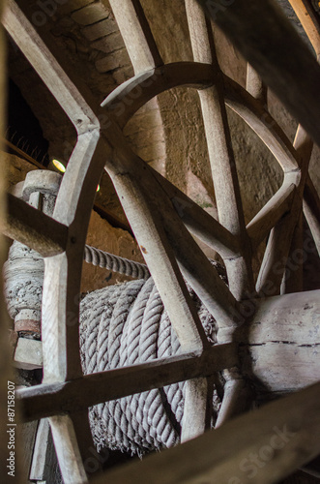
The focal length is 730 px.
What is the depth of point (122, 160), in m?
2.012
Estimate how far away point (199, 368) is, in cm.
207.2
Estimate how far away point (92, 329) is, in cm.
268.0
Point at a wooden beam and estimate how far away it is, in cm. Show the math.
Pixel: (122, 382)
Endpoints: (21, 408), (236, 355)
Size in the image = sqrt((236 - 21)^2 + (408 - 355)^2) = 221 px
Real size ≈ 55.0 cm
Distance from the camera = focal length * real size / size in the image = 730 * 55.0 / 221 = 181.7 cm
